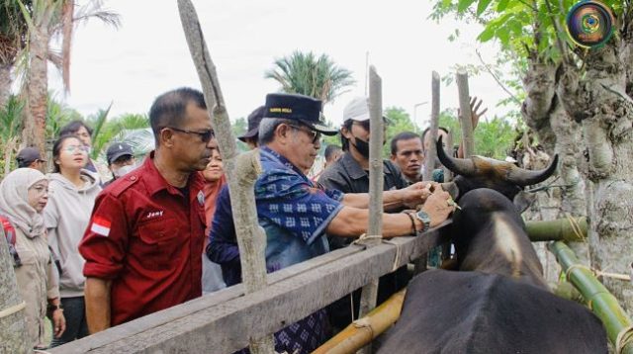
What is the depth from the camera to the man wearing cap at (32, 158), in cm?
479.7
